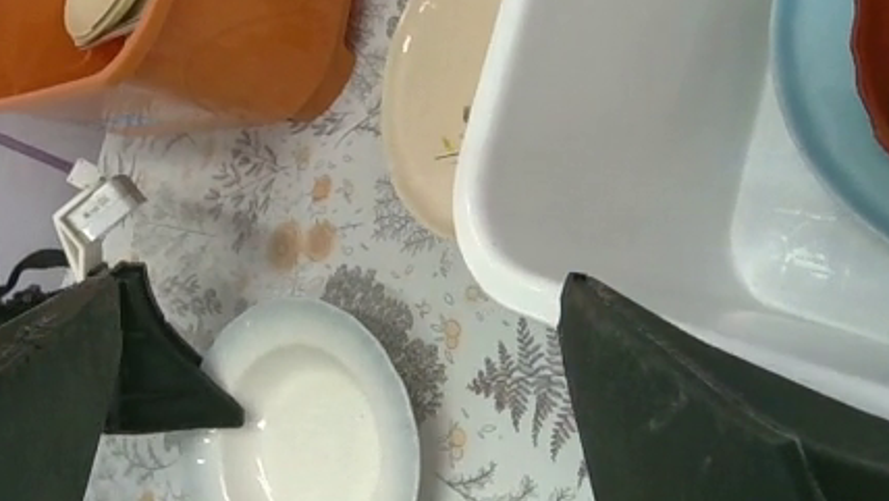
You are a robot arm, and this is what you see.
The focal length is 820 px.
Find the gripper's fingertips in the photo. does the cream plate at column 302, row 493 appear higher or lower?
Lower
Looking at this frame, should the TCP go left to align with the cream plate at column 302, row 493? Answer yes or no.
Yes
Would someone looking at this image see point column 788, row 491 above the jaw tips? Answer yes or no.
No
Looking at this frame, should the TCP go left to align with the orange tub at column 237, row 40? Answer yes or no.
Yes
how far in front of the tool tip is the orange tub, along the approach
326 mm
